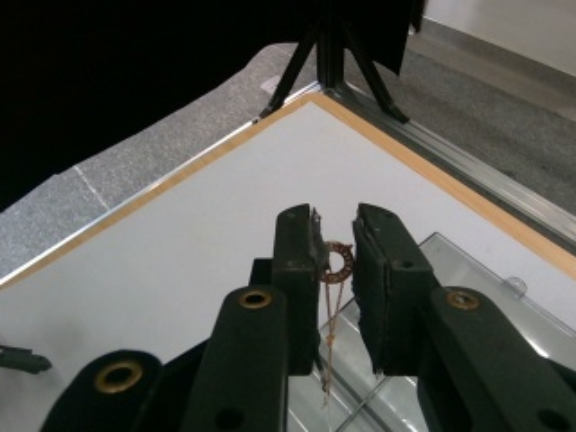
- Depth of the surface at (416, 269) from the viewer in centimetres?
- Around 7.5 cm
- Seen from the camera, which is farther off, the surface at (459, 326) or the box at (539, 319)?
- The box at (539, 319)
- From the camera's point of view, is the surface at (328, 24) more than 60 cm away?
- Yes
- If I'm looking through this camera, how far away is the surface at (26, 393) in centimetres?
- Around 36.5 cm
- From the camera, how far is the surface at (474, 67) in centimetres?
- Around 159.0 cm
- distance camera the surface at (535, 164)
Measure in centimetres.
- Around 127.5 cm
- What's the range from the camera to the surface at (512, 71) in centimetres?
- Around 154.6 cm
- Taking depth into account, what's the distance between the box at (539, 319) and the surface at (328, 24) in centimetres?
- Around 130.5 cm
